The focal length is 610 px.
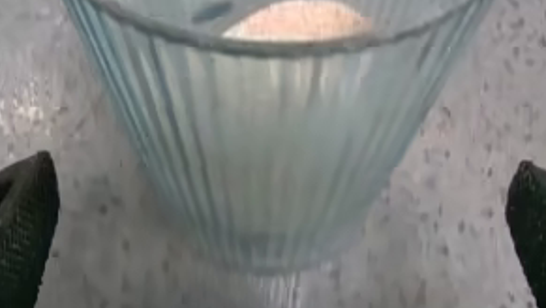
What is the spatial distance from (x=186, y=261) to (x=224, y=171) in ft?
0.231

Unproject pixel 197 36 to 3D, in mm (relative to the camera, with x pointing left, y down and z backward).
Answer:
(10, -16, -82)

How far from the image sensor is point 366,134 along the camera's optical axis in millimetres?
109

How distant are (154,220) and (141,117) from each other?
80 millimetres

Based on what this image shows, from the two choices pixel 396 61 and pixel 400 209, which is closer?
pixel 396 61

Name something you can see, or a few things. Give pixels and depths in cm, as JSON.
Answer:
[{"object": "cup", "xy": [278, 74], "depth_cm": 8.6}]

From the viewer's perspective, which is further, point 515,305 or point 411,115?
point 515,305

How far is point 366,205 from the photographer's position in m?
0.155

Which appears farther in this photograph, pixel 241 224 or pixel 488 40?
pixel 488 40

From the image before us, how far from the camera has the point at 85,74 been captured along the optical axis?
213mm

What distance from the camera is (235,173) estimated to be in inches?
4.57

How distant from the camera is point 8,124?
0.201m

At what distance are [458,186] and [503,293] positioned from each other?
36 millimetres

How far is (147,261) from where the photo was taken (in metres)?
0.178

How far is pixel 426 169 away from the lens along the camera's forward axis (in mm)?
197

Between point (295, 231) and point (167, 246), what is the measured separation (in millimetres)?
52

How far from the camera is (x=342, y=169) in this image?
119 millimetres

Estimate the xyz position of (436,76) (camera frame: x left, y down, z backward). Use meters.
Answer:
(-0.028, -0.013, -0.107)
